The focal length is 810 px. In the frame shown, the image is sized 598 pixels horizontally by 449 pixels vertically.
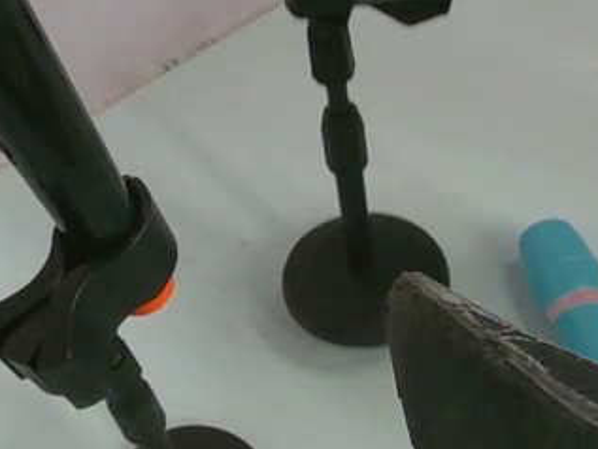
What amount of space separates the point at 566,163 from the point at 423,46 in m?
0.196

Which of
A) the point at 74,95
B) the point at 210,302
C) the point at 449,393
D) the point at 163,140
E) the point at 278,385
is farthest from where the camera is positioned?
the point at 163,140

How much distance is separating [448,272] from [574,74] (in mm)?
252

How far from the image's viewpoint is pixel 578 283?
54.2 centimetres

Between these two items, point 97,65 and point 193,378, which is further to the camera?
point 97,65

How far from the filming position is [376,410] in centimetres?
54.5

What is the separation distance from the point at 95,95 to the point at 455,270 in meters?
0.413

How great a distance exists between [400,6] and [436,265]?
234 mm

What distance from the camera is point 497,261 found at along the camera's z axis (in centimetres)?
61.4

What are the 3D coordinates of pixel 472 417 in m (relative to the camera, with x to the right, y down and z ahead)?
(0.023, 0.026, 0.116)

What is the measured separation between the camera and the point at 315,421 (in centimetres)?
54.3

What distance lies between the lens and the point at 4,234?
700 mm

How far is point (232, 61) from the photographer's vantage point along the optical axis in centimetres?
82.6

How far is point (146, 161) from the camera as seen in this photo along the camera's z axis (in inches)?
29.22

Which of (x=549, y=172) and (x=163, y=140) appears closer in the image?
(x=549, y=172)

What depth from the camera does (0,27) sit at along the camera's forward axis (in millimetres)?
245

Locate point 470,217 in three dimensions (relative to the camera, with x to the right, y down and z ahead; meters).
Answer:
(0.125, -0.006, 0.644)

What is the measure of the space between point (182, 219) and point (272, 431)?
0.705 feet

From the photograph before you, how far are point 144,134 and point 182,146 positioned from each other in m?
0.046

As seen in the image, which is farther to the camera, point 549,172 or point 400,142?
point 400,142

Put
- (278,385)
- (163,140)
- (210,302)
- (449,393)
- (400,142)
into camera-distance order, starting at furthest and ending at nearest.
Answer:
(163,140) → (400,142) → (210,302) → (278,385) → (449,393)

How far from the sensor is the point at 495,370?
108 mm

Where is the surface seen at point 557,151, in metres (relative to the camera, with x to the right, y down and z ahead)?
(0.198, -0.058, 0.679)
